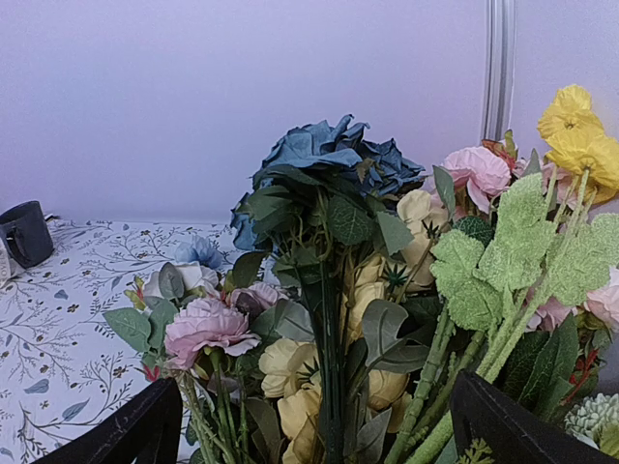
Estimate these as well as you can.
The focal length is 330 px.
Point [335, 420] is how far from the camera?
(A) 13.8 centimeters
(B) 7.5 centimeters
A

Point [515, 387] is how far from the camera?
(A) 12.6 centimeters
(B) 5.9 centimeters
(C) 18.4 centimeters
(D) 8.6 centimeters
A

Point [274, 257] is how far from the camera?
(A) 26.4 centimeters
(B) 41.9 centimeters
A

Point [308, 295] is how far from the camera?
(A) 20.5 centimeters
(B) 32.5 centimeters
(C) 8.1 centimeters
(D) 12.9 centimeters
A

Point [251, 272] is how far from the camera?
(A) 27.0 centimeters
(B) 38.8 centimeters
A

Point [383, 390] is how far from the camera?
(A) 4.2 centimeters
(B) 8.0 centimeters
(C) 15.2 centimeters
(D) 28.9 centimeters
C

